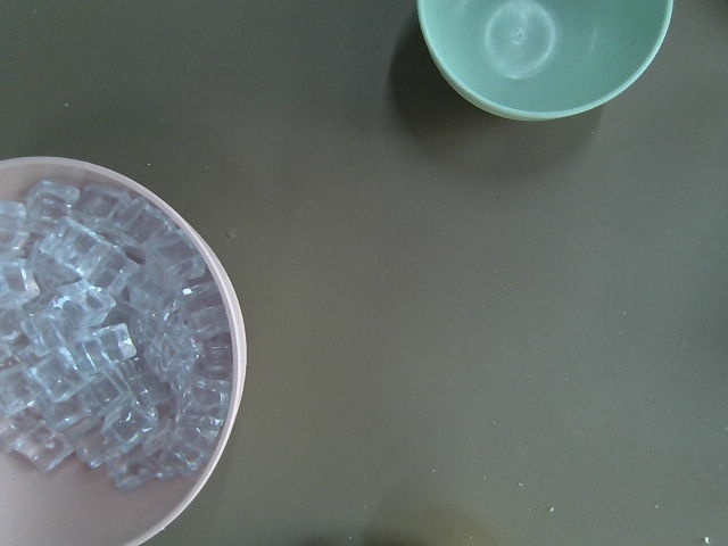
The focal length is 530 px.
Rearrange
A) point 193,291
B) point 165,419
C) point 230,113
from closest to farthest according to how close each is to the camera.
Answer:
1. point 193,291
2. point 165,419
3. point 230,113

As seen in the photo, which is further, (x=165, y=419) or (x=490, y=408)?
(x=490, y=408)

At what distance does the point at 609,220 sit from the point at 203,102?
27.3 cm

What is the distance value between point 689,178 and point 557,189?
82mm

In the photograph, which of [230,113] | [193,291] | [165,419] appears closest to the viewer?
[193,291]

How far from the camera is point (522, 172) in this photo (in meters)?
0.34

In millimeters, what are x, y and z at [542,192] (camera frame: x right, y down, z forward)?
(112, -50, 334)

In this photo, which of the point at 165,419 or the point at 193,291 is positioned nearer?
the point at 193,291

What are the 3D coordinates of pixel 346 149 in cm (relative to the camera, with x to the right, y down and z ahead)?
(-1.2, -7.9, 34.2)

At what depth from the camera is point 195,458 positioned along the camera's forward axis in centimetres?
28.0

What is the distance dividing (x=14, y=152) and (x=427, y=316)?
29.9cm

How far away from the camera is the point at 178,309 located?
10.89 inches

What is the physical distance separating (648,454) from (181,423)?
0.28 metres

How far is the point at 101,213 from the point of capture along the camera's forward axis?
0.901 ft

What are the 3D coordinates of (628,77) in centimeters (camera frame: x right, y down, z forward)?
(14.1, -10.4, 28.1)

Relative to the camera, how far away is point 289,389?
1.128 ft

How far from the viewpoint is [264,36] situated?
13.58 inches

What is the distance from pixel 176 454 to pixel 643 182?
32.1 centimetres

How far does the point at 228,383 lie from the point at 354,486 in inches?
4.73

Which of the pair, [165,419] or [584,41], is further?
[584,41]

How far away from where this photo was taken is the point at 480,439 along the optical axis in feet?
1.10

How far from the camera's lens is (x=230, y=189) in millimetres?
346

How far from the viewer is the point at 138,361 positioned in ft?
0.97
